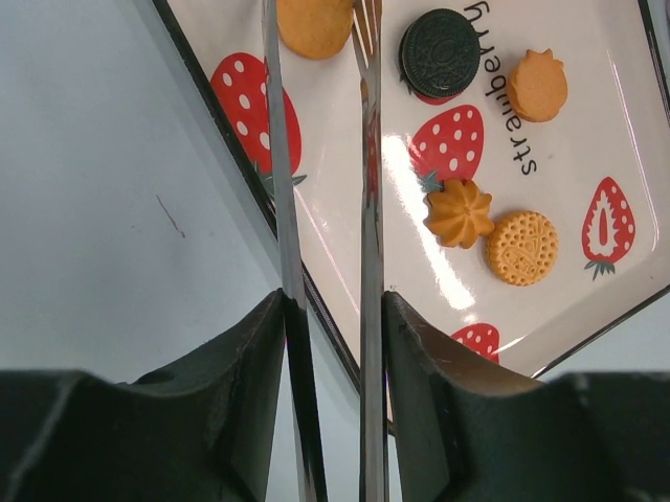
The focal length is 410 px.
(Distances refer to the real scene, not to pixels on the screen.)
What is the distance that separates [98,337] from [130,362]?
0.02 meters

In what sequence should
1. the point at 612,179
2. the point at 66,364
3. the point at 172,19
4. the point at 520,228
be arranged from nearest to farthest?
the point at 172,19
the point at 66,364
the point at 520,228
the point at 612,179

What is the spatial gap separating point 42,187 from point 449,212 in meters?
0.21

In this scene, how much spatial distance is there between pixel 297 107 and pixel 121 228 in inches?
4.39

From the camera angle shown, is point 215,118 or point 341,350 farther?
point 341,350

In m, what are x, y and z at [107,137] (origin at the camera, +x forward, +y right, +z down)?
(0.201, -0.115, -0.058)

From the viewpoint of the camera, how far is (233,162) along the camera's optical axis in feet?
0.72

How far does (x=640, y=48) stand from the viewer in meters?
0.26

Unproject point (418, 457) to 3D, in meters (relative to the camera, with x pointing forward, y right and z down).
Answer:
(0.086, 0.017, 0.043)

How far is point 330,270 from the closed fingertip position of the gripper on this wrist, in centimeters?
8.8

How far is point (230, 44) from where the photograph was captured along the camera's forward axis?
0.20 metres

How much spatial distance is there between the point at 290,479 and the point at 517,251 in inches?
7.89

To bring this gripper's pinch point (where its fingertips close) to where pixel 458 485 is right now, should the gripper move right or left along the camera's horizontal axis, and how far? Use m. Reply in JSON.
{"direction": "right", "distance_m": 0.021}

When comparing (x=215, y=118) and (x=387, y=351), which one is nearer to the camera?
(x=387, y=351)

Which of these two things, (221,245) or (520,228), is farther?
(520,228)

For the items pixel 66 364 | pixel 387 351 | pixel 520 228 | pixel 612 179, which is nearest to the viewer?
pixel 387 351

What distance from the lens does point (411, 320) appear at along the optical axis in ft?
0.37

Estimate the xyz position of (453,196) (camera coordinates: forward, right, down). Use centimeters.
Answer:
(24.2, 6.8, -3.4)

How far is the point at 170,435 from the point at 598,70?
1.039 ft

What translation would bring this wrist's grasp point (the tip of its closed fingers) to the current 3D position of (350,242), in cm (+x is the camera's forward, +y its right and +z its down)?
(8.9, 0.9, -2.5)

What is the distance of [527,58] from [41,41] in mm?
251

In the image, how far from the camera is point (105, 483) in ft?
0.14

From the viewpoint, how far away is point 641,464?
0.097 feet

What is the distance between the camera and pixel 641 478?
2.9cm

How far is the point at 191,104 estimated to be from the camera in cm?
20.9

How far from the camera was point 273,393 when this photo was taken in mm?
121

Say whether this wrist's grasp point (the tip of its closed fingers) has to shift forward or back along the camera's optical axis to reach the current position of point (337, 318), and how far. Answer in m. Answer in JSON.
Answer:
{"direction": "forward", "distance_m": 0.092}
